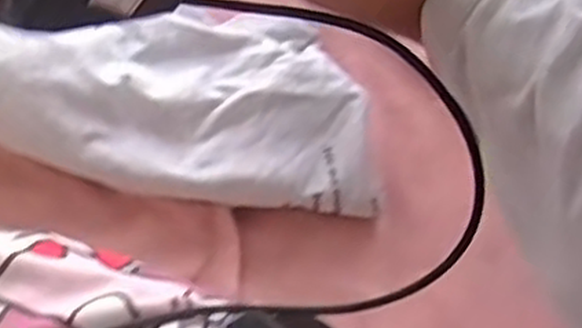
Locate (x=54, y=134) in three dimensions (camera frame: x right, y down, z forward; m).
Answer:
(-0.153, -0.019, 0.520)

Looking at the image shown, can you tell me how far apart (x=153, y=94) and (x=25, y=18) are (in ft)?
0.98

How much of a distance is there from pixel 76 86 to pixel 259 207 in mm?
149

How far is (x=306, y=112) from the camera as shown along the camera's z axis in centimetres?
56.5

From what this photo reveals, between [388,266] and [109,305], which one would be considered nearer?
[109,305]

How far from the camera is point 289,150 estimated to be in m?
0.56

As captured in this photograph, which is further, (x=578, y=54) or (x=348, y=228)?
(x=348, y=228)

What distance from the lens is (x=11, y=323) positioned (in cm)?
38.9

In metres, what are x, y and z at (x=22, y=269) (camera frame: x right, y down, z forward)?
(-0.136, 0.053, 0.411)

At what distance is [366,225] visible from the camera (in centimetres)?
58.0

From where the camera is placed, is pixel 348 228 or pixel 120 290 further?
pixel 348 228

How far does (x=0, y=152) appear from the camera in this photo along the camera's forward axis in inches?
20.81

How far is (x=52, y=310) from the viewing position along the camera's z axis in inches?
15.64

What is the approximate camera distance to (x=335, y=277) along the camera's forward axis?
21.80 inches

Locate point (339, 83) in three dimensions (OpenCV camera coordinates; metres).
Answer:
(0.035, -0.058, 0.582)

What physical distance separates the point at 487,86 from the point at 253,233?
0.26 metres

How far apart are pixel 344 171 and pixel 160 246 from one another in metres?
0.14

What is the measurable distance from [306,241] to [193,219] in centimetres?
8.0

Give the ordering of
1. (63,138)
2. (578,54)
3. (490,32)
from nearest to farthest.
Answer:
1. (578,54)
2. (490,32)
3. (63,138)

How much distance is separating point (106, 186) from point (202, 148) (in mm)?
70

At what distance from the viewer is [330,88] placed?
0.58 meters

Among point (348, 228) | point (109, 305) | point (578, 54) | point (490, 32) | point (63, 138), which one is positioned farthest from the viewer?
point (348, 228)

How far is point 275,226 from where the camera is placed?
56.2 cm
